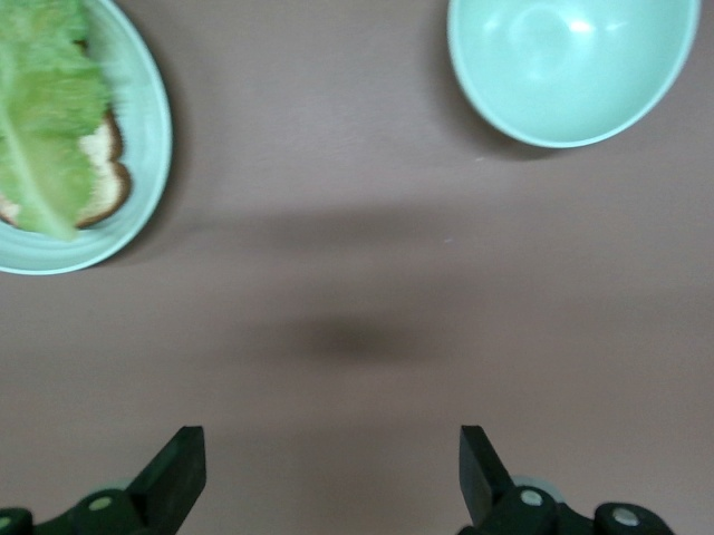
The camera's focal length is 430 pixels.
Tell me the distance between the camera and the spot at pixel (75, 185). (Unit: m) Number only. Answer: 0.270
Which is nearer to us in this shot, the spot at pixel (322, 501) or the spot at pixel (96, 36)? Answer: spot at pixel (96, 36)
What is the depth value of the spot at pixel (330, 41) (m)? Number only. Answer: 0.283
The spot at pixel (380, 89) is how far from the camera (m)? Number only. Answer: 0.291
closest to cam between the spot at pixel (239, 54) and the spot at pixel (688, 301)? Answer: spot at pixel (239, 54)
